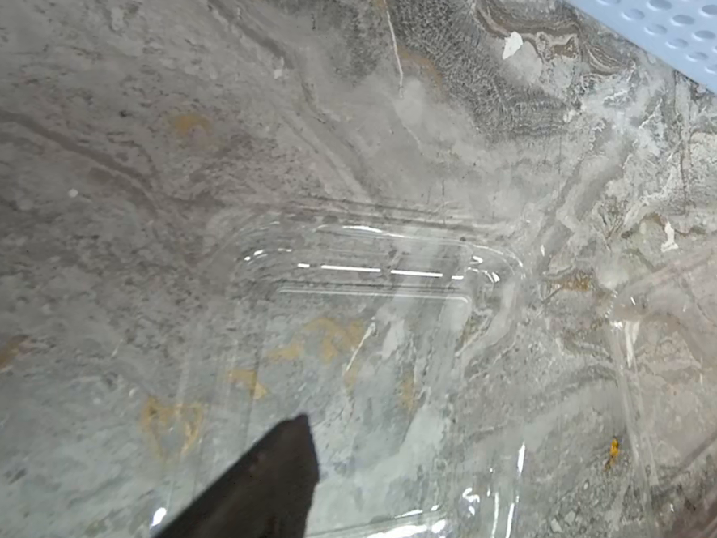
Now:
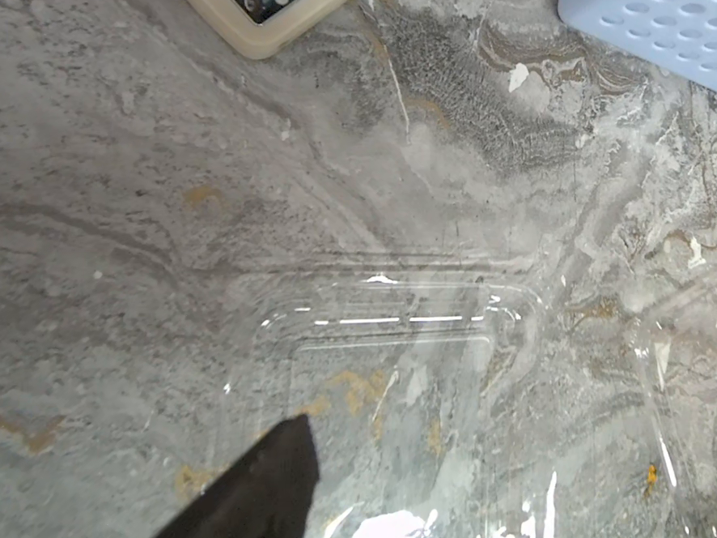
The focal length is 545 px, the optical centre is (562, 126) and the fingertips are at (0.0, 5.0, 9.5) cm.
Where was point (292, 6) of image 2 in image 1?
out of view
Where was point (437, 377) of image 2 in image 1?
[413, 332]
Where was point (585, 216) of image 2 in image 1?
[567, 190]
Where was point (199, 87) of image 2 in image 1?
[192, 13]
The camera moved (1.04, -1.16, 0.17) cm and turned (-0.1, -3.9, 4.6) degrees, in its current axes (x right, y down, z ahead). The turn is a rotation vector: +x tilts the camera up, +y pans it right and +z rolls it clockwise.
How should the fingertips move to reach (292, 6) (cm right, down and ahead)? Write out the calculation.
Match in image 1: out of view, so can't triangulate
Depth by eye ≈ 16.6 cm
Right of the camera ≈ -8.2 cm
Down from the camera ≈ -3.4 cm
Offset = (right, down, depth) - fingertips = (-8.2, -3.4, 16.6) - (0.0, 5.0, 9.5) = (-8.2, -8.4, 7.1) cm
Between the fingers? no
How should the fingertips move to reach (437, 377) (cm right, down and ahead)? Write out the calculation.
Match in image 1: (413, 332)
Lens distortion: small, but non-square pixels can throw off triangulation
Depth by eye ≈ 18.5 cm
Right of the camera ≈ -4.2 cm
Down from the camera ≈ 7.9 cm
Offset = (right, down, depth) - fingertips = (-4.2, 7.9, 18.5) - (0.0, 5.0, 9.5) = (-4.2, 2.9, 9.0) cm
Between the fingers? no
